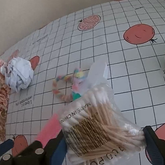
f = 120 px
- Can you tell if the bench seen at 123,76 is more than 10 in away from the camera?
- nope
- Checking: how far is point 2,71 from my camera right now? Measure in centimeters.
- ~27.0 cm
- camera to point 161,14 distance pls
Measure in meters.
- ~0.233 m
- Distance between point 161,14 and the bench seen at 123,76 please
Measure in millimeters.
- ~212 mm
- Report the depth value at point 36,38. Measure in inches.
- ~16.1 in
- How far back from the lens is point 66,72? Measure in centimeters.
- ~25.8 cm
